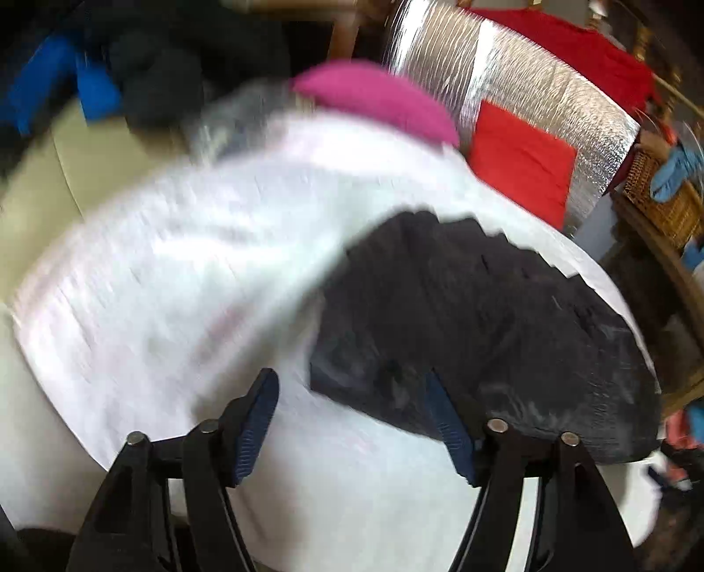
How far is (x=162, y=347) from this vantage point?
209 mm

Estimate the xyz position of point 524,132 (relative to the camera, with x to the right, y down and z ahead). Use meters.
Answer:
(0.599, -0.586, 0.647)

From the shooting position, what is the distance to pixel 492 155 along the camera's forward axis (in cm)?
68.1

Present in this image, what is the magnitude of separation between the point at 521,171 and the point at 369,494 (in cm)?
92.1

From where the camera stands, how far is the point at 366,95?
454 mm

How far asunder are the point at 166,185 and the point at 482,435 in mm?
562

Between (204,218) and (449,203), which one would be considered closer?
(204,218)

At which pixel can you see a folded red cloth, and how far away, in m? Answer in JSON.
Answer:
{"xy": [523, 167], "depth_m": 0.661}

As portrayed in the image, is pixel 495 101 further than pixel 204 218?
Yes

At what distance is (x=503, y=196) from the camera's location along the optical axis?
65.6 centimetres

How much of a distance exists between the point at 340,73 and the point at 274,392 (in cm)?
65.1

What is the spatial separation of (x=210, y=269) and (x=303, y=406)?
0.614ft

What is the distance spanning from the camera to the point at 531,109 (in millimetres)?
615

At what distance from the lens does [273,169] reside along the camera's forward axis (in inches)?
18.50

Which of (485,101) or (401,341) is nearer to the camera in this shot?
(401,341)

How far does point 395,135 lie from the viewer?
0.52 metres

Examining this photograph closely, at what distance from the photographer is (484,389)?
176mm

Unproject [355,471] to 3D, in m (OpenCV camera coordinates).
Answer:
(0.003, 0.131, 0.179)
